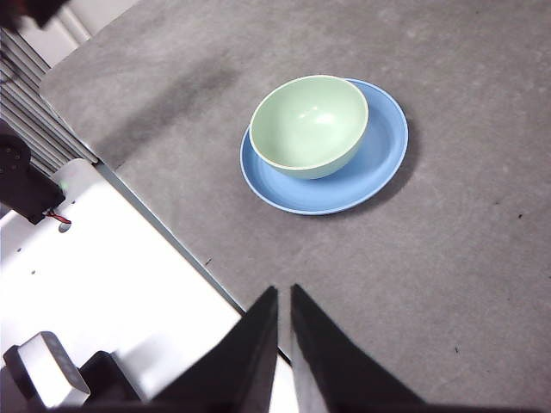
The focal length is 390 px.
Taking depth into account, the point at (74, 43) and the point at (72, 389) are 52 in apart.
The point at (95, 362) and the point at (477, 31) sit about 24 in from each other.
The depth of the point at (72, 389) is 13 in.
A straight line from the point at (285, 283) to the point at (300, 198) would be 4 in long.
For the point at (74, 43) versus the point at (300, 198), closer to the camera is the point at (300, 198).
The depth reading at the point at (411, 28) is 21 in.
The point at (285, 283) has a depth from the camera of 16 in.
